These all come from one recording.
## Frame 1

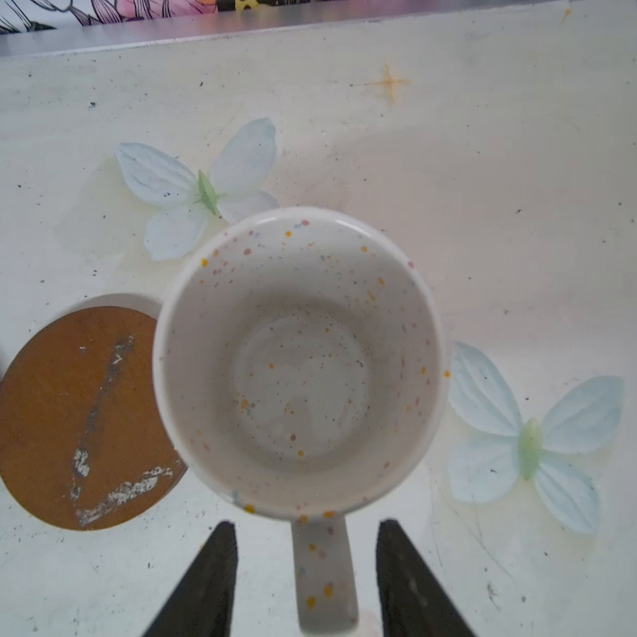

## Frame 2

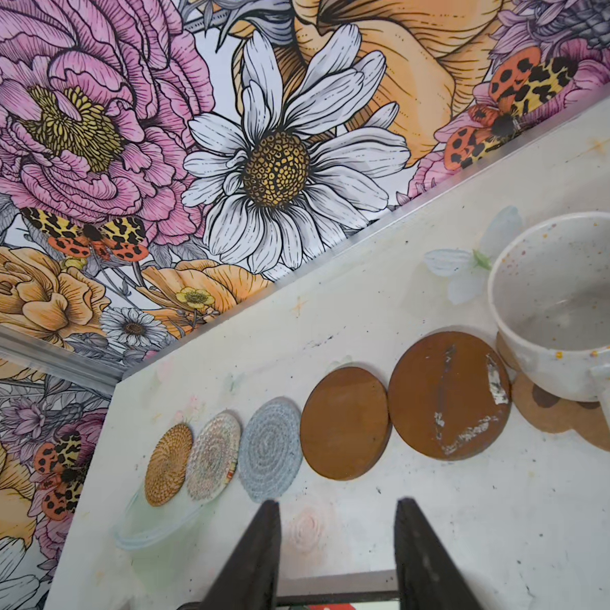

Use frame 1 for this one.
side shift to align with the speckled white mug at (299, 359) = 2 millimetres to the left
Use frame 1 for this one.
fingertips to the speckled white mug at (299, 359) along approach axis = 108 millimetres
